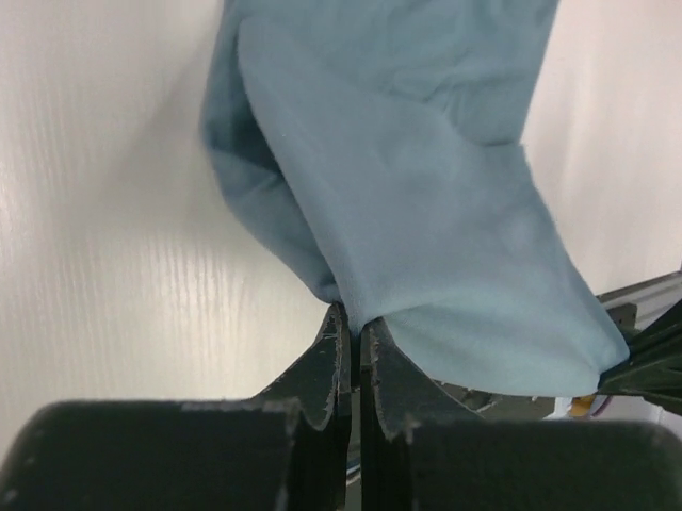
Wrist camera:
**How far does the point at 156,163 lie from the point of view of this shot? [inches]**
8.9 inches

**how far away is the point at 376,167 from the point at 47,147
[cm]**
16.0 centimetres

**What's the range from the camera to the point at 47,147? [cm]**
19.9 centimetres

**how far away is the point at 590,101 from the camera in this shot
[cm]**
43.7 centimetres

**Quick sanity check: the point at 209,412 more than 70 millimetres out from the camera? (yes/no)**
no

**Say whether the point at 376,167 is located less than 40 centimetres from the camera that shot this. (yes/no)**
yes

